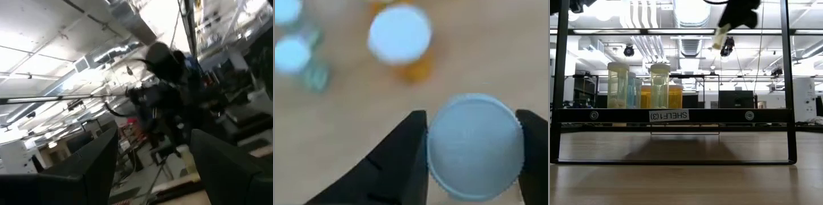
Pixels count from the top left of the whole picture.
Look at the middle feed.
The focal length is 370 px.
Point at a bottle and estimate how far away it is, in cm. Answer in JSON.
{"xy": [476, 147], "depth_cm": 9.5}
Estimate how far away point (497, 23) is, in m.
0.341
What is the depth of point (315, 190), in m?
0.298
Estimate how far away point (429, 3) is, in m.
0.351
